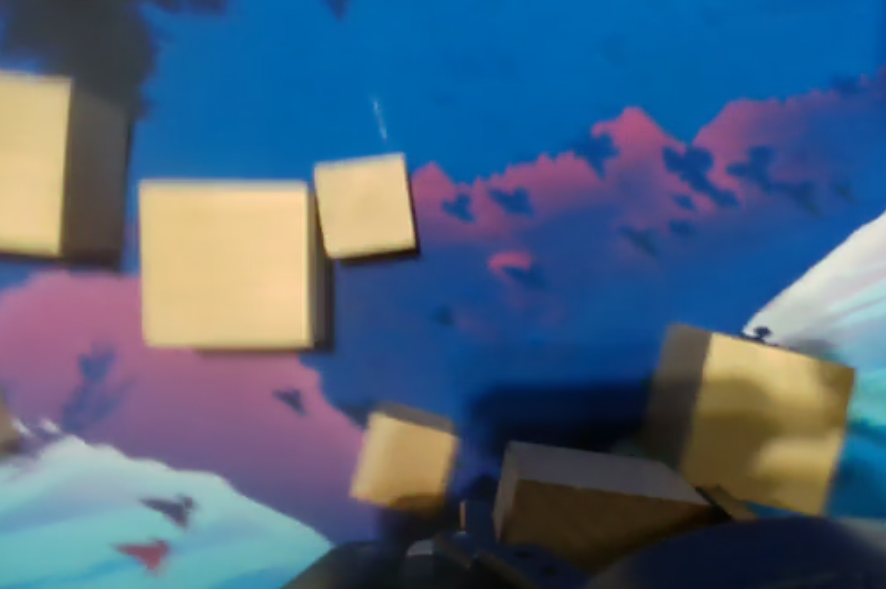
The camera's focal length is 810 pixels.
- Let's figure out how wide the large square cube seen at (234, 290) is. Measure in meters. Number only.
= 0.055
